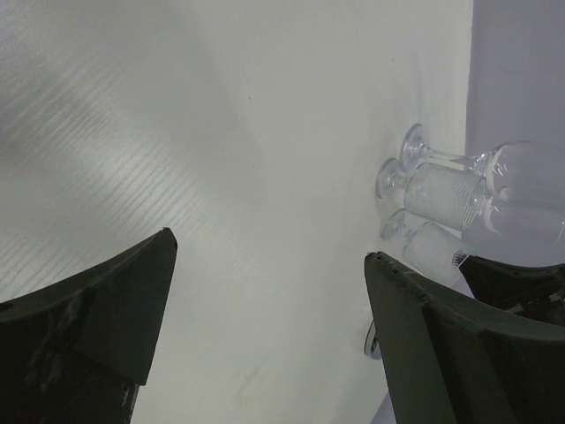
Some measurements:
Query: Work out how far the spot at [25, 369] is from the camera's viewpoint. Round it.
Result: 6 centimetres
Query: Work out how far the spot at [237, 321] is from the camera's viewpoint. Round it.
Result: 33 centimetres
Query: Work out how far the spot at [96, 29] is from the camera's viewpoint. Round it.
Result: 17 centimetres
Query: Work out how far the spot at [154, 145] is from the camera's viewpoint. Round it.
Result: 21 centimetres
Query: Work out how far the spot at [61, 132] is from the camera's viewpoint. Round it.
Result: 17 centimetres
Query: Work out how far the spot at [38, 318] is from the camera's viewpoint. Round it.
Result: 7 centimetres
